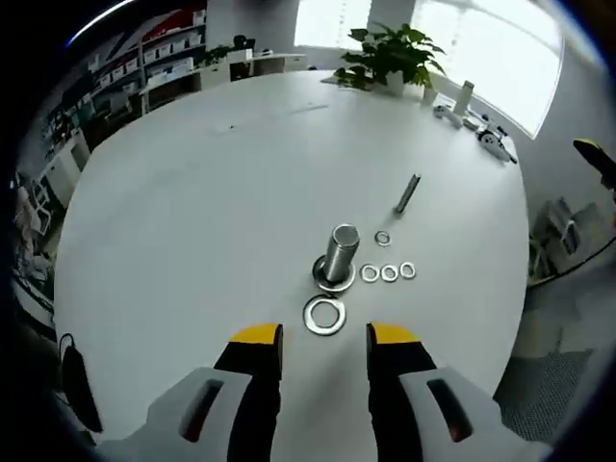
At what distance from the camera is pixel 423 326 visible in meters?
0.16

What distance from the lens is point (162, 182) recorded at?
0.24 metres

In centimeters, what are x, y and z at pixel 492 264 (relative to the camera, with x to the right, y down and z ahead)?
(23.7, 4.0, 20.6)

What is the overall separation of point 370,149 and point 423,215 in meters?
0.16

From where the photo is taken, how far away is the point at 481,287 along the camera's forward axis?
18.5 cm

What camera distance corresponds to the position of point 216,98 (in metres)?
0.49

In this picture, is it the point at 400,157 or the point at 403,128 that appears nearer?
the point at 400,157

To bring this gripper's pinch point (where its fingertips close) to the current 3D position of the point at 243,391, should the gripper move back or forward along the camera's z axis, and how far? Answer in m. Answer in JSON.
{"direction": "back", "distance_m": 0.076}

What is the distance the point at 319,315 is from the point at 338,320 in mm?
17

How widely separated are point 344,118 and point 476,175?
1.088 feet

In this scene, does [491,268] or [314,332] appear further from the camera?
[491,268]

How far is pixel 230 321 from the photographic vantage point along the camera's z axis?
5.78 inches

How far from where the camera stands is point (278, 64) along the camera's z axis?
2.21m

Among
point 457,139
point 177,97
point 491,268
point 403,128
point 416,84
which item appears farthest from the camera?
point 177,97

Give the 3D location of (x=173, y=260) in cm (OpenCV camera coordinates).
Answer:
(-15.4, 2.6, 17.1)

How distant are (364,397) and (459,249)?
203mm

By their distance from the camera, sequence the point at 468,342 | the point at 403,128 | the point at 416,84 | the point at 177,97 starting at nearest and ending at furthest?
1. the point at 468,342
2. the point at 403,128
3. the point at 416,84
4. the point at 177,97

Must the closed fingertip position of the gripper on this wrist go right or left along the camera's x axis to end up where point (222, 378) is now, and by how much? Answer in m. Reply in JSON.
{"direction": "left", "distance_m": 0.032}

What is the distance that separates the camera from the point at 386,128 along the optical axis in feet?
1.32

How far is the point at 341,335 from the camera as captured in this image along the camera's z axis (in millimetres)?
151

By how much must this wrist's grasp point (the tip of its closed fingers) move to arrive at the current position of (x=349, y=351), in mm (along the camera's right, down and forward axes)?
(25, 43, 19)

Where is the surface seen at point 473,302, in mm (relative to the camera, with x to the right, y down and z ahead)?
(170, 76, 173)

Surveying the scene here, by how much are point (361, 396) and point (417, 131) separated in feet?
1.77

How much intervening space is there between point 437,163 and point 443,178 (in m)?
0.06

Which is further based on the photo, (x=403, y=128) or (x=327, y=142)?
(x=403, y=128)

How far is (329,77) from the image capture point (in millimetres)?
724

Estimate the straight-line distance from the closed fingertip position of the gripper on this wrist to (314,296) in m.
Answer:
0.04
